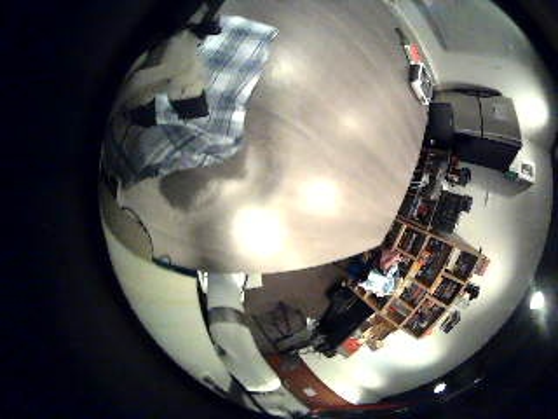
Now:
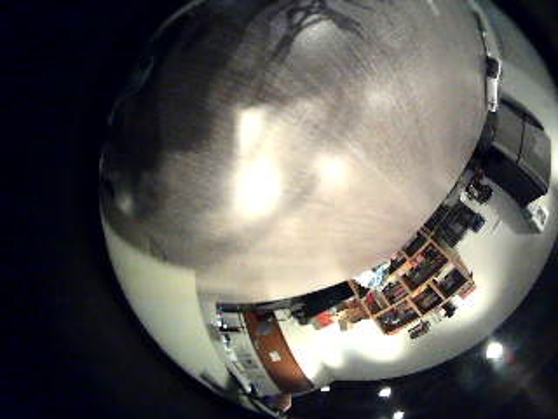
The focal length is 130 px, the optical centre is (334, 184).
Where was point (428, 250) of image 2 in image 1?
[431, 244]
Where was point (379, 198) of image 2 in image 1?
[341, 166]
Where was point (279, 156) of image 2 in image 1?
[300, 146]
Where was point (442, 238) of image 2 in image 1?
[439, 229]
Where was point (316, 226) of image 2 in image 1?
[314, 178]
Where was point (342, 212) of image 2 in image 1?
[324, 171]
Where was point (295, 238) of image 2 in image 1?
[306, 184]
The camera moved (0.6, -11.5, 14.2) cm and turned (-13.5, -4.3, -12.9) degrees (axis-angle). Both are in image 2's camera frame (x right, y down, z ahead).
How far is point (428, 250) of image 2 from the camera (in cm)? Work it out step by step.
Same point in image 1: (431, 244)
Lens distortion: too large to triangulate
Depth ≈ 143.8 cm
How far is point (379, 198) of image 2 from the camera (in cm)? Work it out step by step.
Same point in image 1: (341, 166)
Lens distortion: small
Corrected for the turn = (341, 166) rotated by (13.5, 4.3, 12.9) degrees = (359, 136)
Disparity in y = 136 - 198 = -62 px
Pixels from centre = 136 - 184 = -48 px
Depth = (focal length * move down - pixels from centre * move ahead) / disparity = (130 * (-11.5) - (-48) * 14.2) / (-62) = (-1495 - (-681.6)) / (-62) = -813.4 / (-62) = 13.1 cm
